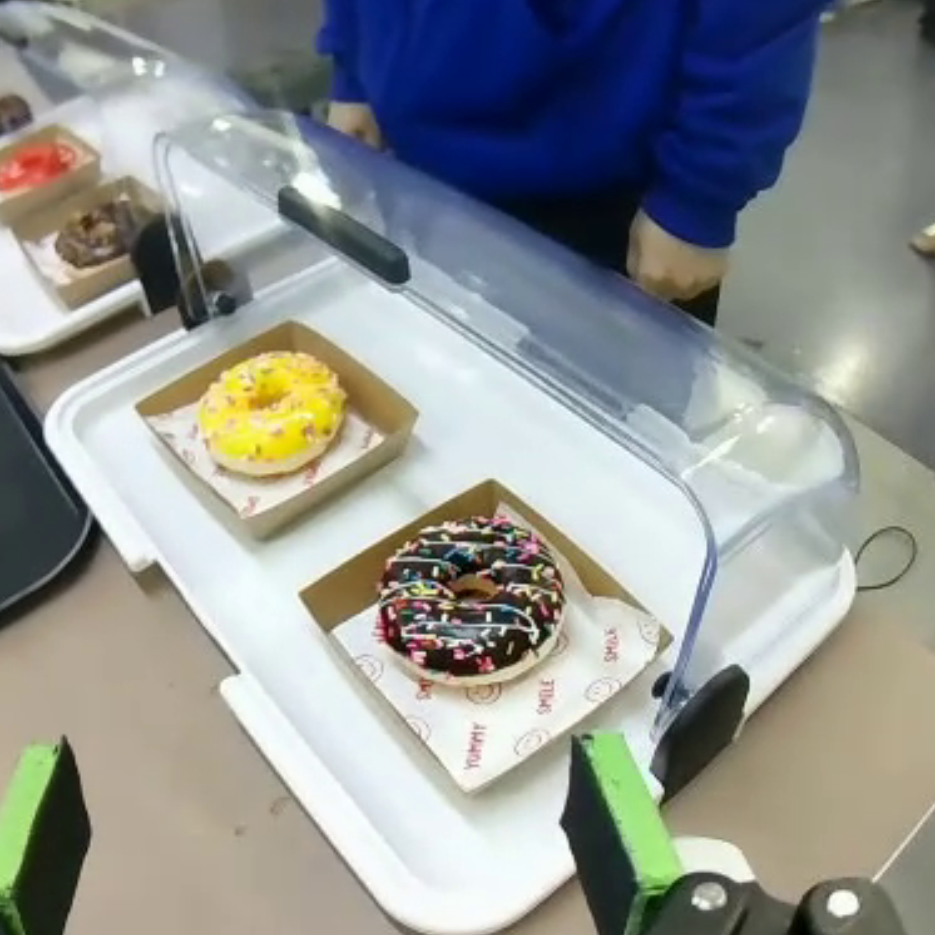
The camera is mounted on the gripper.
Seen from the camera, the offset of the yellow donut near x=271, y=414 from the shallow square brown cardboard holder near x=394, y=417 is 7.5 cm to the left, 0.2 cm up and 0.1 cm forward.
Sliding the yellow donut near x=271, y=414 over to the white display tray near x=449, y=861 would move it in the image in this vertical direction: down.
In the image, the yellow donut near x=271, y=414 is, relative to the white display tray near x=449, y=861, on the left.
For the dark donut near x=457, y=630 versus the shallow square brown cardboard holder near x=394, y=417 in the camera frame, the vertical direction is down.
direction to move the yellow donut near x=271, y=414 to reach the dark donut near x=457, y=630, left or right: right
